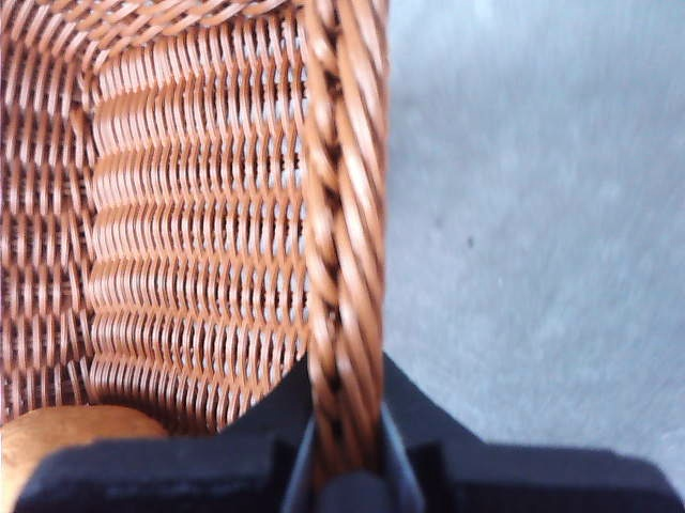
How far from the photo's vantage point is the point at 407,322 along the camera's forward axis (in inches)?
12.14

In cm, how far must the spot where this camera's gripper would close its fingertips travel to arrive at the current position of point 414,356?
17.7

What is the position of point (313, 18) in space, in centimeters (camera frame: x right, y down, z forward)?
(-0.7, -4.5, 9.1)

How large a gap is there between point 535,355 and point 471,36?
218mm

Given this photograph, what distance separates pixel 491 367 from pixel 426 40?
9.10 inches

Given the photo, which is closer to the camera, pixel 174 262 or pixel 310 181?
pixel 310 181

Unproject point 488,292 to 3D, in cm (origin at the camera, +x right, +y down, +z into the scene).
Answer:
(8.4, 2.3, 29.5)

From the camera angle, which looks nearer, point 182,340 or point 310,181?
point 310,181

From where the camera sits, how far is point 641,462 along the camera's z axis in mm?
58

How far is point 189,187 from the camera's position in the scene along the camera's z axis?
193 millimetres

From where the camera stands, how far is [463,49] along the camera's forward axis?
335mm

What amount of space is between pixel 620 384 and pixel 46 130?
312mm

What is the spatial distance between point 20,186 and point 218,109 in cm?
10.0

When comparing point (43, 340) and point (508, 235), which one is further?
point (508, 235)

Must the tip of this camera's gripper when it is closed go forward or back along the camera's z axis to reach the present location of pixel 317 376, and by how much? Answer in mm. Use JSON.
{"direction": "back", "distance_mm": 41}

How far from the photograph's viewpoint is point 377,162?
8.9cm

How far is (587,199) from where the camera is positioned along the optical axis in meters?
0.287

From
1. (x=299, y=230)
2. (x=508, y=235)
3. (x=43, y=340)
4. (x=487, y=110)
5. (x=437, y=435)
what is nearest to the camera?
(x=437, y=435)

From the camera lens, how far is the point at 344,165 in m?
0.091

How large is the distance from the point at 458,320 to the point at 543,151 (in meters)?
0.118

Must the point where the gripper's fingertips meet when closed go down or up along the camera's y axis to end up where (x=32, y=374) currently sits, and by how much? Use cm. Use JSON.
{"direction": "down", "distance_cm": 2.6}

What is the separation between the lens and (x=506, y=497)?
0.053 meters

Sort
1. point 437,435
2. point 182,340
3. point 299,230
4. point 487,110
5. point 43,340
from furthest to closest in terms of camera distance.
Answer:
point 487,110
point 43,340
point 182,340
point 299,230
point 437,435

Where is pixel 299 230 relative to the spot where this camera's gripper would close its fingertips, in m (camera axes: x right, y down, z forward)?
(-0.018, -0.035, 0.034)

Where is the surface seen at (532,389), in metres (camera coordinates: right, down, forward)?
(0.103, 0.077, 0.276)

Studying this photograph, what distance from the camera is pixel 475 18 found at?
33.8cm

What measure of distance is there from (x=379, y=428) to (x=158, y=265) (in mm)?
140
